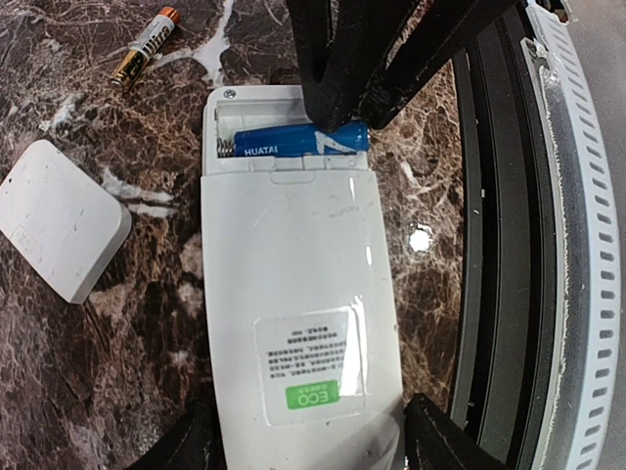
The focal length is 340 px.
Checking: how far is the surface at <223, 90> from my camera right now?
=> That's 10.3 centimetres.
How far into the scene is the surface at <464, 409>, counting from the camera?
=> Roughly 10.9 centimetres.
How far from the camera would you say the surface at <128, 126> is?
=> Depth: 11.0 centimetres.
